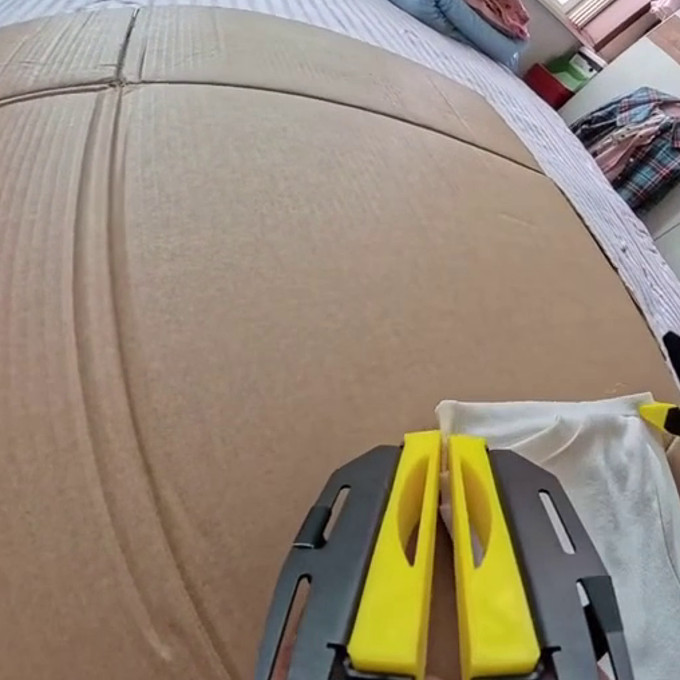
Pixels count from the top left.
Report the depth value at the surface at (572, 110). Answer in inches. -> 91.3 in
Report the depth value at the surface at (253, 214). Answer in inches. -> 12.7 in
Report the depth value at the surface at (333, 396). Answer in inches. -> 10.1 in
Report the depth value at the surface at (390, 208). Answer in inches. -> 16.1 in
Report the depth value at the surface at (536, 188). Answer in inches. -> 27.1 in
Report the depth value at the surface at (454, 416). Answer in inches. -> 10.3 in
